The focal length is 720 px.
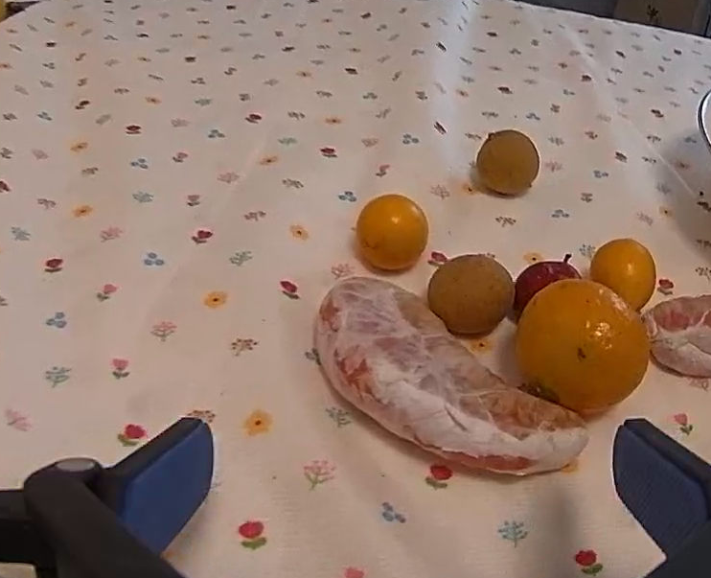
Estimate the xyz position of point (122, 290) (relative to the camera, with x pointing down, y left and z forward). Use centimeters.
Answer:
(0.1, 7.7, 22.7)

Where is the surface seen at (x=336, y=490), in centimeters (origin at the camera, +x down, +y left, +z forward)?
(5.2, 0.5, 17.9)

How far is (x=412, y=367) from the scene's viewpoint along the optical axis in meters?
0.188

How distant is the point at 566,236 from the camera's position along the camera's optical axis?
0.266m

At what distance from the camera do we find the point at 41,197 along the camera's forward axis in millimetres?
263

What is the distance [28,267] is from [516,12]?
13.99 inches

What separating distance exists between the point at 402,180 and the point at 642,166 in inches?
4.74

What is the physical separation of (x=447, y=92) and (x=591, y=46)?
0.151 meters

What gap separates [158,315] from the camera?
221 mm

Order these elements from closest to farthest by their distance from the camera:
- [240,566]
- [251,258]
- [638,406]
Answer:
[240,566], [638,406], [251,258]

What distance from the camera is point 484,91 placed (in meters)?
0.359

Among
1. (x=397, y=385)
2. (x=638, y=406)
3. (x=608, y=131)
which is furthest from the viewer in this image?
(x=608, y=131)

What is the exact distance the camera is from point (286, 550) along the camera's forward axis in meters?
0.166

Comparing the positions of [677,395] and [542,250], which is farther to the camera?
[542,250]

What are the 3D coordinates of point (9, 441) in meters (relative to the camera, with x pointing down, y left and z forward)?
(0.041, 0.094, 0.174)

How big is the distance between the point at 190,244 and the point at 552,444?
141 mm

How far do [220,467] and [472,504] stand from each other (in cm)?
6.7

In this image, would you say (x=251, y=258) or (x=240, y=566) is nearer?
(x=240, y=566)

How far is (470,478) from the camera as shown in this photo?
18.5 cm

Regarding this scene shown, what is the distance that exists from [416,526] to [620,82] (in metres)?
0.311

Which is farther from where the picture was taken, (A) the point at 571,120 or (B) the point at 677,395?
(A) the point at 571,120

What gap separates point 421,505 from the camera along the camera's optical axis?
0.178 meters

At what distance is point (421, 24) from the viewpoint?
396 millimetres
